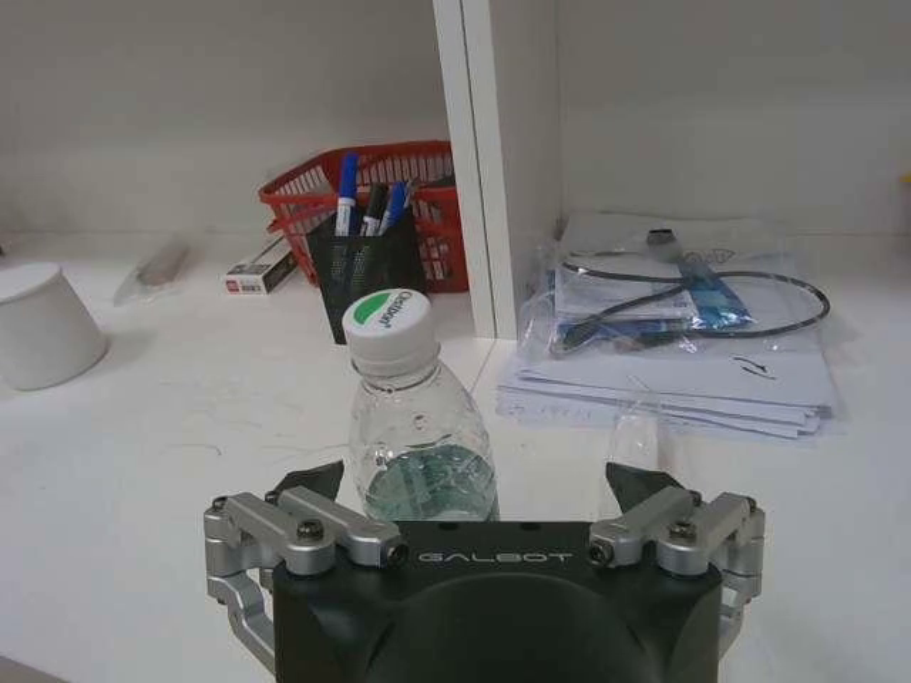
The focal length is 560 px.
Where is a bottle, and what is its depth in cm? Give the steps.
Pixel: (420, 426)
Edges: (352, 408), (474, 402)
Apparent size = √((474 − 352)² + (408 − 402)²) = 122 px
True size ≈ 4.8 cm
Depth = focal length × true size ÷ apparent size = 560 × 4.8 ÷ 122 = 22.0 cm
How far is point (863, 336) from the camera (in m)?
0.434
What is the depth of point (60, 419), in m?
0.486
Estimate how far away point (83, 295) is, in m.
0.720
